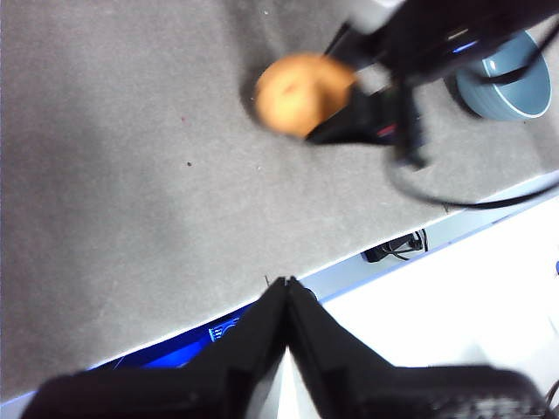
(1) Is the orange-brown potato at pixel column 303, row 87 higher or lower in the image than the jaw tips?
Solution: higher
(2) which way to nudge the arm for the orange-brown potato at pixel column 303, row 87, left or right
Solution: right
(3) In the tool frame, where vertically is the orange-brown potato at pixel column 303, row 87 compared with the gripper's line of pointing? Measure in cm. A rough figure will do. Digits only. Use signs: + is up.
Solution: +5
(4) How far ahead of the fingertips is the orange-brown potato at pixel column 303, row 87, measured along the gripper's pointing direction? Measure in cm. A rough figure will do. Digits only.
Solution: 20
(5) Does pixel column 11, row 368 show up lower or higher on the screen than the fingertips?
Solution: lower
